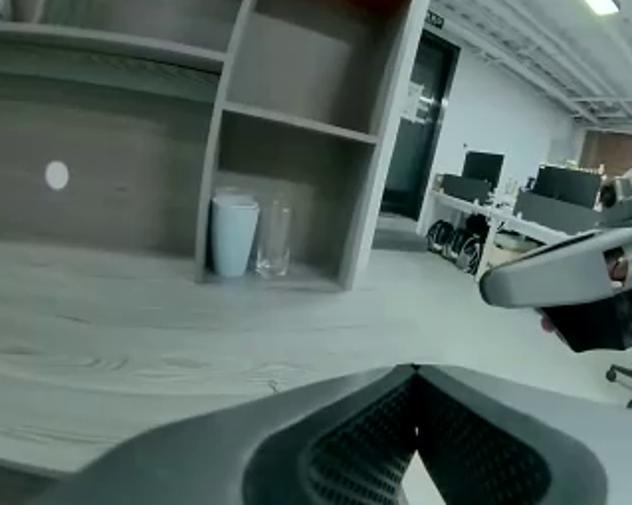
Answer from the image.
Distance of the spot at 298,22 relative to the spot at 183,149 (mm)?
315 mm

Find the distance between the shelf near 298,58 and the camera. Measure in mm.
514 mm

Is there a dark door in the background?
Yes, there is

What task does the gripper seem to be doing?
It's not clear, but it may be about to reach for something or place something on the wooden desk or its shelves.

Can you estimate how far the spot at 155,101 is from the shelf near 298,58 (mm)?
269 mm

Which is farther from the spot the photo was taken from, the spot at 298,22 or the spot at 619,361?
the spot at 619,361

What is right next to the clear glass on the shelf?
A light blue cup

